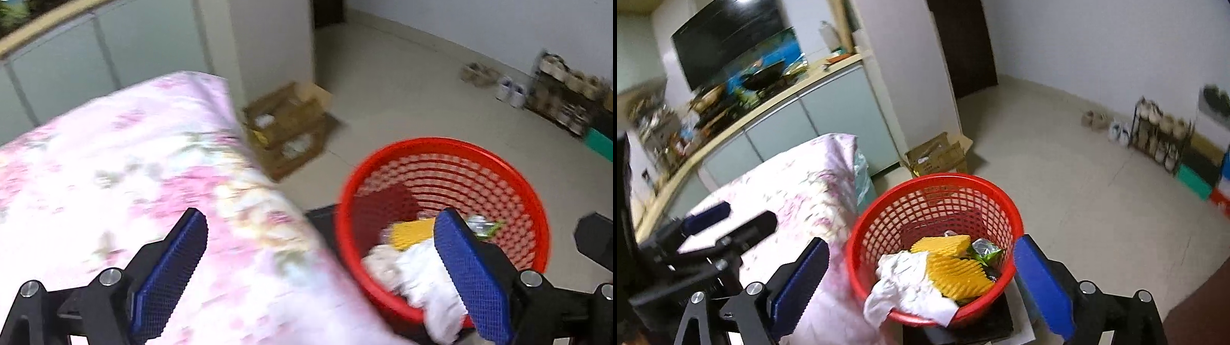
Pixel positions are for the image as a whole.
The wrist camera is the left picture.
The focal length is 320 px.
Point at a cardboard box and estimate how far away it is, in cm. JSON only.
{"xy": [288, 121], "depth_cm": 109.1}
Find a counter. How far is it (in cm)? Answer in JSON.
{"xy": [61, 13], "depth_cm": 73.0}
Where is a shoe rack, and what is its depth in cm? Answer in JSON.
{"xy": [568, 95], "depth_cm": 122.9}
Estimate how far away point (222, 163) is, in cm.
29.8
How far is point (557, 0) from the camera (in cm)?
121.7
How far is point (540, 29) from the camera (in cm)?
138.2
